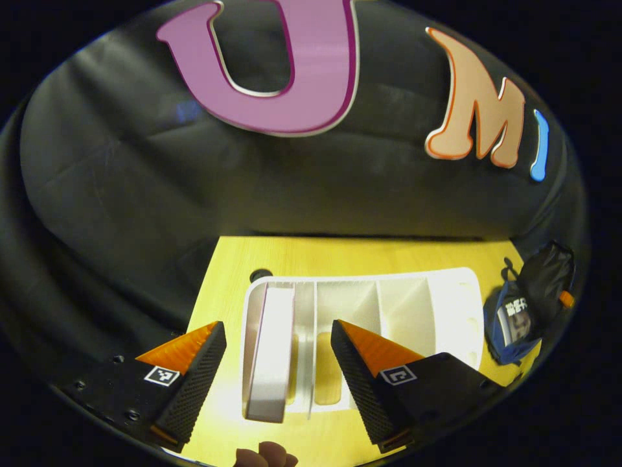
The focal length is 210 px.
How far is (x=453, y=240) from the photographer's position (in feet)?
1.78

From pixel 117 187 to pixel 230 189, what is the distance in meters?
0.24

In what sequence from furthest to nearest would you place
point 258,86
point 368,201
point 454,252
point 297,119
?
point 454,252 → point 368,201 → point 297,119 → point 258,86

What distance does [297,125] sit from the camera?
256mm

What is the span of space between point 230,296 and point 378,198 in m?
0.36

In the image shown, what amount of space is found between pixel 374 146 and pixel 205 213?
0.36 metres

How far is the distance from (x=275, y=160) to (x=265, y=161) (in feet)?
0.05

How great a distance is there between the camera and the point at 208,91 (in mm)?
199

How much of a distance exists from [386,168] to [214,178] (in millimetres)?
304

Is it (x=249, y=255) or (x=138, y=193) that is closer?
(x=138, y=193)

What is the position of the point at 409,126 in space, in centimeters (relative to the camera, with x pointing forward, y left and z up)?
(25.0, -15.6, 18.0)

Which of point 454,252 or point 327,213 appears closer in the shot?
point 327,213

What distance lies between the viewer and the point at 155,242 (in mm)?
373

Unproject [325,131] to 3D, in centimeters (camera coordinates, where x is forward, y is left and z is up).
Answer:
(26.9, -2.6, 16.7)

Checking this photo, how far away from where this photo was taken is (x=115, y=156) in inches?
8.74

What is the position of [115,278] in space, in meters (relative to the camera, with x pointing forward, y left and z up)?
(0.323, 0.470, -0.126)

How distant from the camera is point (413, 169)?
12.58 inches

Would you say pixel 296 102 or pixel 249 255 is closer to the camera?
pixel 296 102

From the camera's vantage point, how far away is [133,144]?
23.2 cm

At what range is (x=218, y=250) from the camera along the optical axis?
453 millimetres

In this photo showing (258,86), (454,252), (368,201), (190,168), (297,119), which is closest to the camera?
(258,86)

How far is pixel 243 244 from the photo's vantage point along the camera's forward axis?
0.47 meters

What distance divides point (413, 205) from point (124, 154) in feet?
1.89
